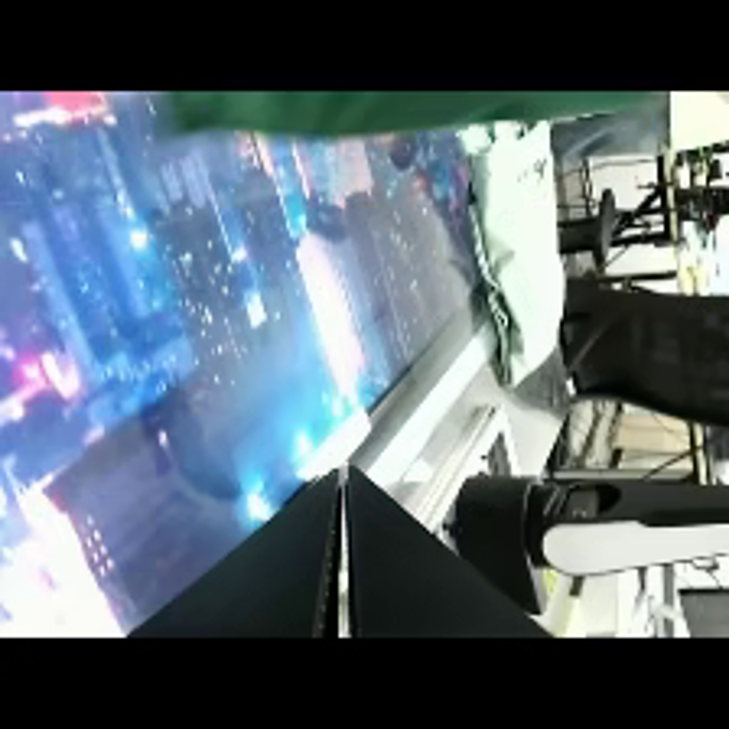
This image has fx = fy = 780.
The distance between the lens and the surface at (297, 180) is 617 mm.
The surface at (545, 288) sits 1003 mm from the camera.
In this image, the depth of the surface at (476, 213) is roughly 908 mm.
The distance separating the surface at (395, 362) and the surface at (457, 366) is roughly 127 mm.
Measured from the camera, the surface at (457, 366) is 855 mm away.
